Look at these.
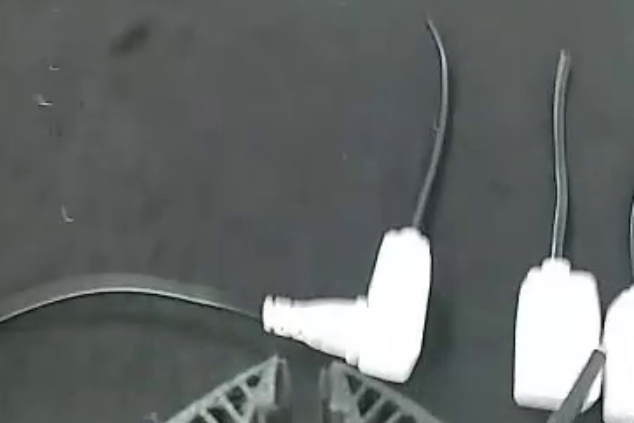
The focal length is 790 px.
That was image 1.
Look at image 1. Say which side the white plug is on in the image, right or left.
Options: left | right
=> right
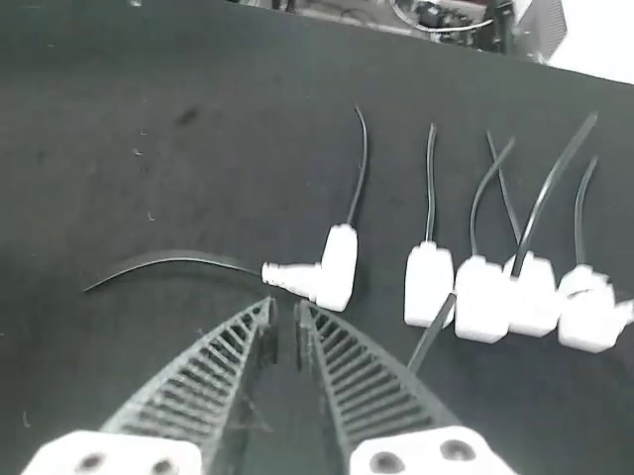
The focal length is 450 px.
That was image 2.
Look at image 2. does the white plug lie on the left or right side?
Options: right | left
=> right
